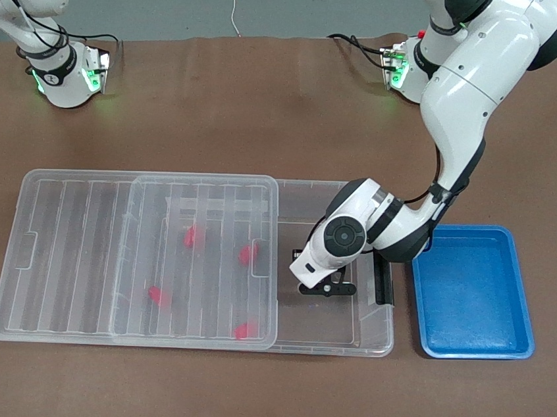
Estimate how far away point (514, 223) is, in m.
1.150
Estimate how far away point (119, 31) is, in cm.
246.7
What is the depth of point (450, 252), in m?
1.122
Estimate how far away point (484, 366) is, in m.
1.015
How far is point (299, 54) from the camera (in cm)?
135.0
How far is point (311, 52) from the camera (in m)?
1.363
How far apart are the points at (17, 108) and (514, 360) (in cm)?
150.0
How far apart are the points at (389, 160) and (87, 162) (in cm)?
85.9
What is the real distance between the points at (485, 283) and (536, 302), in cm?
12.2
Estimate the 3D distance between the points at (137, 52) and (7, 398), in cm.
105.7
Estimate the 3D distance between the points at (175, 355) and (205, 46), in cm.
94.6
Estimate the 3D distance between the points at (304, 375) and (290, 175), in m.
0.535
